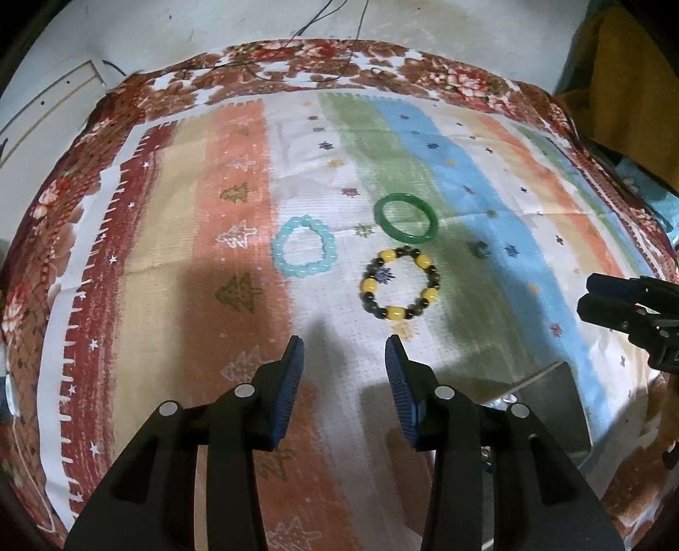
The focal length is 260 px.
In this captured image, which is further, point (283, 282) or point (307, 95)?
point (307, 95)

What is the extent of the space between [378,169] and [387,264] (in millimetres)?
158

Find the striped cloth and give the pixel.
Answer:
(238, 178)

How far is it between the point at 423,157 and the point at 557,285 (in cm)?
28.1

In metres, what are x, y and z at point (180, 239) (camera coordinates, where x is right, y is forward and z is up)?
(-0.176, 0.239, 0.044)

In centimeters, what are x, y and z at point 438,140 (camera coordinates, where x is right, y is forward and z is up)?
(17.6, 41.2, 25.8)

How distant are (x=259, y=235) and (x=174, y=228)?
0.106m

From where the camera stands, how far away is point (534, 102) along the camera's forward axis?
27.77 inches

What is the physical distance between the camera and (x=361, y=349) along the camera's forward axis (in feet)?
0.665

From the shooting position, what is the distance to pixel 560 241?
1.046ft

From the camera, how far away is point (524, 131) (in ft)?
1.947

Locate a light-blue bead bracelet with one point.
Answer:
(304, 251)

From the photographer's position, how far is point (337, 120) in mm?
404

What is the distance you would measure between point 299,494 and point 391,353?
0.128 m

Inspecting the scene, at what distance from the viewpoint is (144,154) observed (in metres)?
0.320

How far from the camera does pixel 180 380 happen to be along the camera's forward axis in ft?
0.547

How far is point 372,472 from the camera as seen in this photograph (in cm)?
15.0

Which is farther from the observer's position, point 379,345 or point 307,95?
point 307,95

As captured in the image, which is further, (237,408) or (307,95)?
(307,95)
